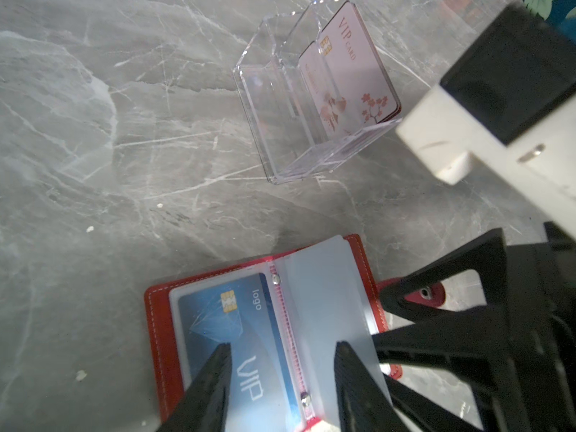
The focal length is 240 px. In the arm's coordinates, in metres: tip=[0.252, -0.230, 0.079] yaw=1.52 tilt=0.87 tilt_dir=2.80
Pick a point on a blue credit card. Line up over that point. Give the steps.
Blue credit card: at (228, 312)
Where the gripper would land: (251, 342)
Offset right in the picture: about -0.015 m
Offset up in the picture: about 0.016 m
Picture right, in the arm's axes = (cos(yaw), sin(yaw)) = (cos(1.52), sin(1.52)) = (0.051, 0.999)
Picture up, in the arm's axes = (-sin(yaw), cos(yaw)) = (-0.999, 0.051)
Move = offset right * picture right + offset up * picture up = -0.015 * (0.051, 0.999) + 0.016 * (-0.999, 0.051) = (-0.017, -0.014) m
Goal = tip + move = (0.252, -0.230) + (-0.017, -0.014) = (0.235, -0.244) m
Distance to move = sqrt((-0.017)^2 + (-0.014)^2) = 0.022 m
Already lined up (within 0.02 m)? 0.022 >= 0.02, so no
